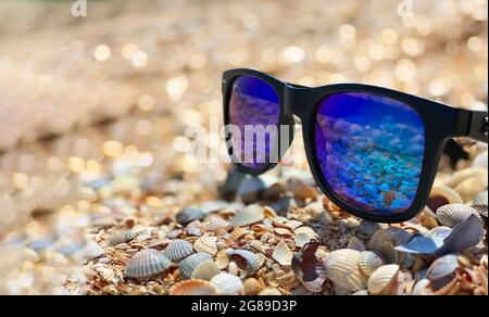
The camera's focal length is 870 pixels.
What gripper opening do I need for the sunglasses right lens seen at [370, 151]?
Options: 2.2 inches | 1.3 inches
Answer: 2.2 inches
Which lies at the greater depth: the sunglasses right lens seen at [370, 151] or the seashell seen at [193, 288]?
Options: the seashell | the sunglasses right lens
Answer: the sunglasses right lens
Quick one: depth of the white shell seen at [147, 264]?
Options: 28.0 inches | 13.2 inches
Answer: 13.2 inches
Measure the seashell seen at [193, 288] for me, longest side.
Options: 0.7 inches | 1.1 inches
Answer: 0.7 inches
